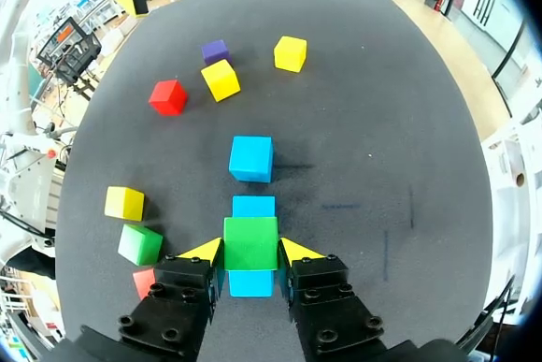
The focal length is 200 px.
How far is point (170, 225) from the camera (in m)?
0.171
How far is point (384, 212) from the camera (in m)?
0.149
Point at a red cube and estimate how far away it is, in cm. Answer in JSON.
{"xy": [168, 96], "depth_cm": 18.7}
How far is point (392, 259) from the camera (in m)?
0.133
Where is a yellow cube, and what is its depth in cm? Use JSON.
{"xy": [220, 77], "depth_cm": 18.5}
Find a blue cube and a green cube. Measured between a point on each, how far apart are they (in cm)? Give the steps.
Blue cube: pixel (250, 157), depth ~ 15.1 cm
Green cube: pixel (250, 238), depth ~ 10.4 cm
Difference across the image ~ 4.7 cm
Depth difference = 15.1 - 10.4 = 4.7 cm
Total distance = sqrt(difference across the image**2 + depth difference**2) = sqrt(4.7**2 + 4.7**2) = 6.6 cm
